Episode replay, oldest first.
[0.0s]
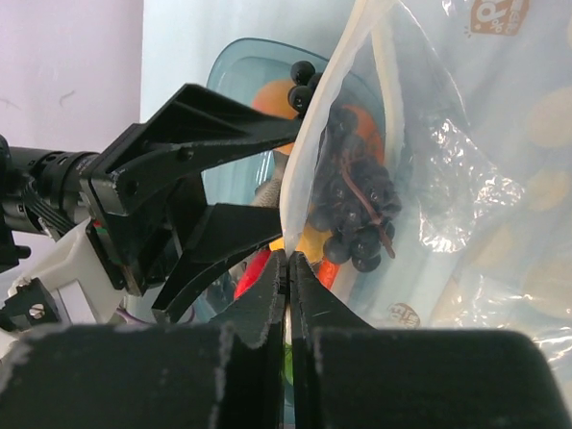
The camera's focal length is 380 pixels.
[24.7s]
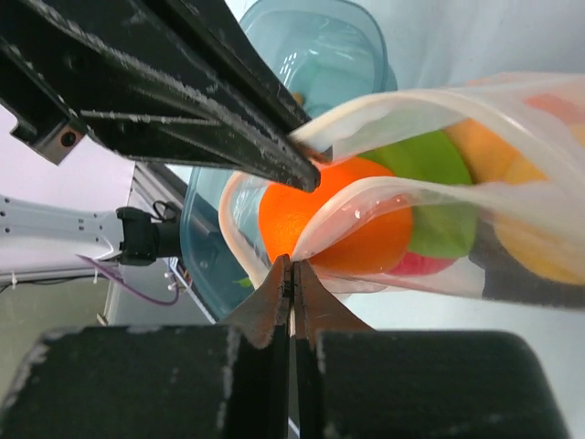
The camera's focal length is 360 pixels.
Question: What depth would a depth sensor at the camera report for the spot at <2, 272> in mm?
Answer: 760

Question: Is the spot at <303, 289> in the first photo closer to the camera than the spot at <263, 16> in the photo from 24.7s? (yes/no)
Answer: Yes

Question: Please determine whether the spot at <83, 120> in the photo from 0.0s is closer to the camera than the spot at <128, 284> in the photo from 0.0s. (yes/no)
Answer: No

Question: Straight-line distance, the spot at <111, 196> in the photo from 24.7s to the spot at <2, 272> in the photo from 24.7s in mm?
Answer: 271

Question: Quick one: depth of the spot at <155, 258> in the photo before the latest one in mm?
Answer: 230

